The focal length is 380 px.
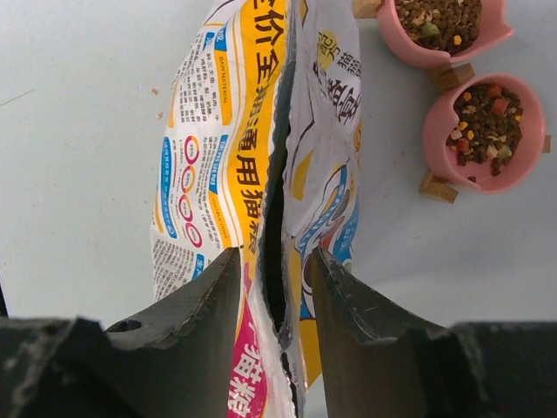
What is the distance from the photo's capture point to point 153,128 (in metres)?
0.39

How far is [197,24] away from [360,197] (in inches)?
10.11

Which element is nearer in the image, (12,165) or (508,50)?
(12,165)

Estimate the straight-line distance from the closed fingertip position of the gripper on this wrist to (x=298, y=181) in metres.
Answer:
0.03

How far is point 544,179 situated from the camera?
1.597ft

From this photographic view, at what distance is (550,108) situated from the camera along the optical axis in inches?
18.63

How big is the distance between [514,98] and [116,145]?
434mm

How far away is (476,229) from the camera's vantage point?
47.7cm

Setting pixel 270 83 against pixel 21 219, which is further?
pixel 21 219

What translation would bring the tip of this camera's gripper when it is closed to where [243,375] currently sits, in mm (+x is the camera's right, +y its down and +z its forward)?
(-18, 73, 52)

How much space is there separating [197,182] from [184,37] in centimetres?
22.5

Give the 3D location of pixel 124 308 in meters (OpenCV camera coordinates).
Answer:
(-0.169, 0.110, 0.410)

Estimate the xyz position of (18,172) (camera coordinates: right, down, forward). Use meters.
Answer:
(-0.261, -0.036, 0.372)

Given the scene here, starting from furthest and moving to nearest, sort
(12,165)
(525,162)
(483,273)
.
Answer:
(483,273) > (525,162) > (12,165)

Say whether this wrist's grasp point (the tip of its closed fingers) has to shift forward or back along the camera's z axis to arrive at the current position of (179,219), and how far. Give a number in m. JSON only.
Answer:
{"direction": "forward", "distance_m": 0.103}

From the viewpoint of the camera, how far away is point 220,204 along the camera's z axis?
0.21m

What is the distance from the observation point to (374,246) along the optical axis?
0.45 metres

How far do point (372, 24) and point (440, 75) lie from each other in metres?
0.09

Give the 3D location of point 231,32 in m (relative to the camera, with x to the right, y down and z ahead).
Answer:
(-0.024, -0.091, 0.192)

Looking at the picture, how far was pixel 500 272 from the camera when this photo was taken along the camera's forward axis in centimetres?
49.4

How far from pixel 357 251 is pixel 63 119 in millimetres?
348

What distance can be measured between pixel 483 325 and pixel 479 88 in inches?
17.53

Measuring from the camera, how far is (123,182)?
391mm

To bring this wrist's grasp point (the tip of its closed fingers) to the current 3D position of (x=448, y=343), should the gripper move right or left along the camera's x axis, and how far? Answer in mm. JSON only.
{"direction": "right", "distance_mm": 19}

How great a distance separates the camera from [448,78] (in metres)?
0.41

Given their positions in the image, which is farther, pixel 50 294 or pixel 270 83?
pixel 50 294

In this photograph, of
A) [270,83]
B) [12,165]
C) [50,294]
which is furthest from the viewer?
[50,294]
